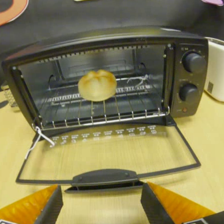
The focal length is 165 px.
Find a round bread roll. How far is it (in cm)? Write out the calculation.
Pixel: (97, 84)
Edges: (78, 88), (116, 83)
Apparent span = √((116 - 78)² + (88 - 83)²) = 38 px
True span ≈ 6.6 cm
Distance from the camera = focal length · true span / apparent span = 165 · 6.6 / 38 = 28.7 cm
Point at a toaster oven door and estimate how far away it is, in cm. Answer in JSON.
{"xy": [108, 153], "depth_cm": 27.0}
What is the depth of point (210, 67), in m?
0.313
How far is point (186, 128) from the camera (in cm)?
29.2
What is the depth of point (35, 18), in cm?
46.3
